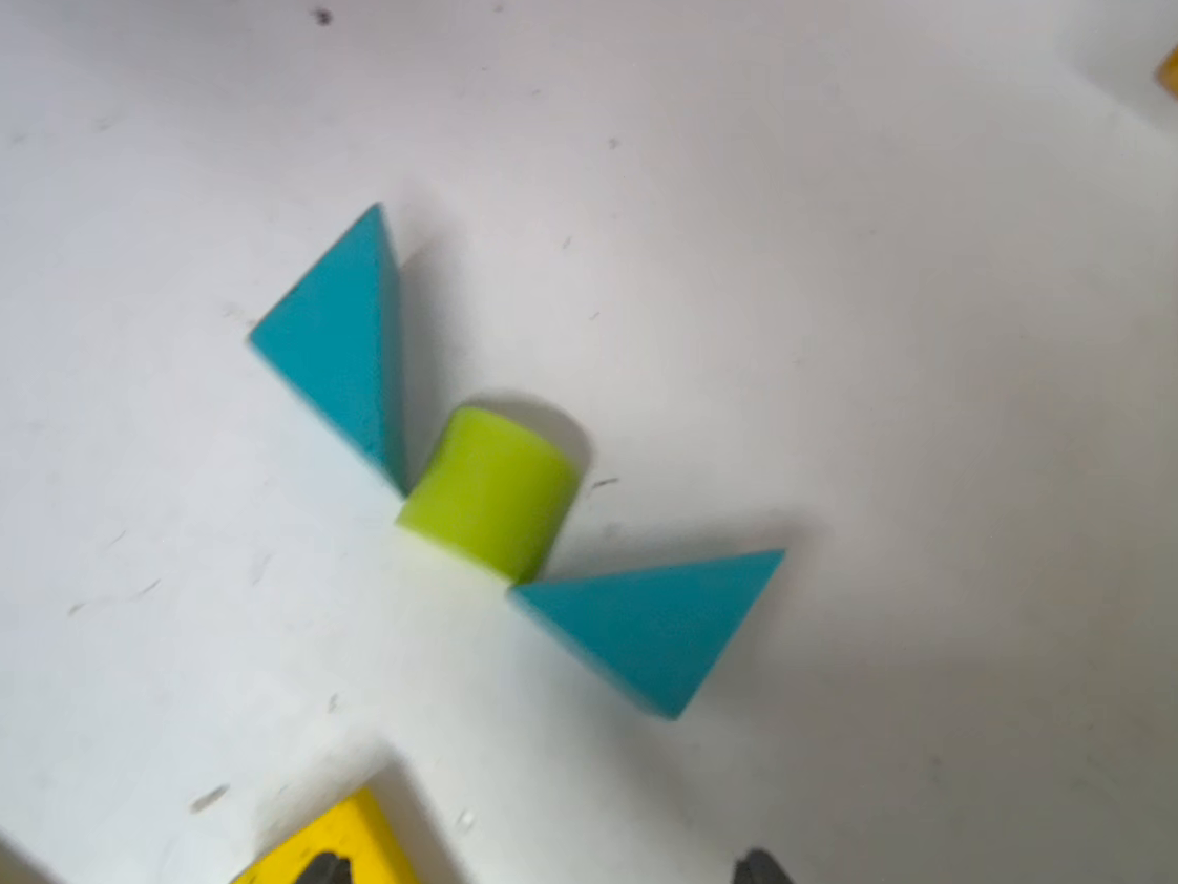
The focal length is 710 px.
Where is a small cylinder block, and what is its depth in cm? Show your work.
Pixel: (490, 491)
Endpoints: (460, 557), (530, 427)
Span in pixels = √((530 - 460)² + (557 - 427)²) = 148 px
Actual span ≈ 3.1 cm
Distance = focal length · actual span / span in pixels = 710 · 3.1 / 148 = 14.9 cm
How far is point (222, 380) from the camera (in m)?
0.174
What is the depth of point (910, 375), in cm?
18.5
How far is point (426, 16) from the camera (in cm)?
19.9
